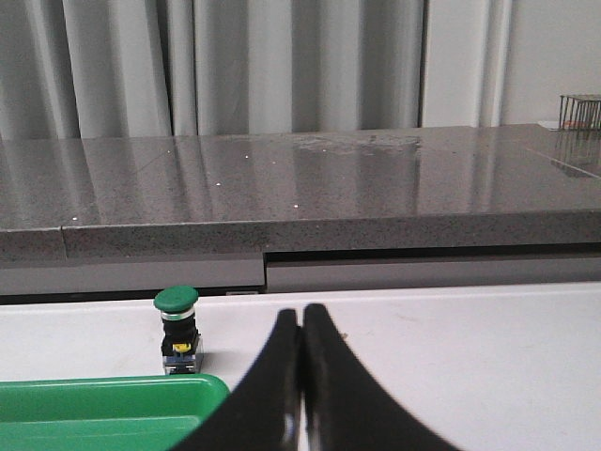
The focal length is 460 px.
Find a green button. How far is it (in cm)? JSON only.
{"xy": [178, 298], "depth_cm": 41.2}
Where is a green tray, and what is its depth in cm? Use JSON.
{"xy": [146, 413], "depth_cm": 38.1}
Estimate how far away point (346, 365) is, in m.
0.084
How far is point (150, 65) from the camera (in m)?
1.057
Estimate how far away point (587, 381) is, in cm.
40.8
